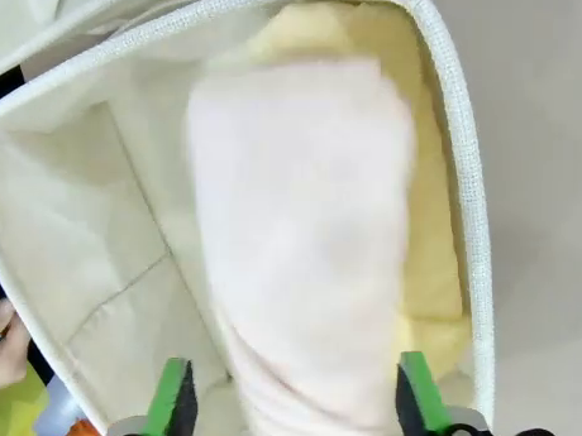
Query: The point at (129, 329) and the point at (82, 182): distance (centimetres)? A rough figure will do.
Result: 10
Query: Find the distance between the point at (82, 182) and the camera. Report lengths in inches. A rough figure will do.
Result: 10
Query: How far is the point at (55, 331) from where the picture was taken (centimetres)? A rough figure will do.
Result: 22
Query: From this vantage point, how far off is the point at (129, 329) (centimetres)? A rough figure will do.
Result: 28
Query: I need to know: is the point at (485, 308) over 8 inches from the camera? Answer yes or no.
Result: no
